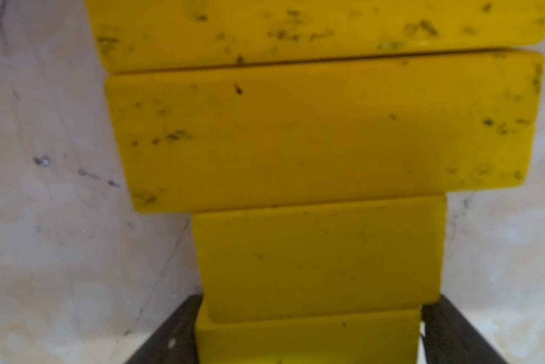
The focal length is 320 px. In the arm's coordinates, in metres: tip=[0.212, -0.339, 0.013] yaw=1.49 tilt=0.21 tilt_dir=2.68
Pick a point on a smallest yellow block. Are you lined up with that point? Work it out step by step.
Smallest yellow block: pixel (308, 358)
Where the gripper would land: (313, 314)
Error right in the image: about -0.003 m
Error up in the image: about -0.002 m
Image right, in the arm's axes = (cos(yaw), sin(yaw)) = (cos(1.49), sin(1.49)) = (0.081, 0.997)
Image up, in the arm's axes = (-sin(yaw), cos(yaw)) = (-0.997, 0.081)
Move = error right * image right + error up * image up = -0.003 * (0.081, 0.997) + (-0.002) * (-0.997, 0.081) = (0.002, -0.003) m
Target = tip + move = (0.212, -0.339) + (0.002, -0.003) = (0.214, -0.342) m
Length of the move = sqrt(0.002^2 + (-0.003)^2) = 0.004 m
Lined up (within 0.02 m)? 0.004 < 0.02, so yes
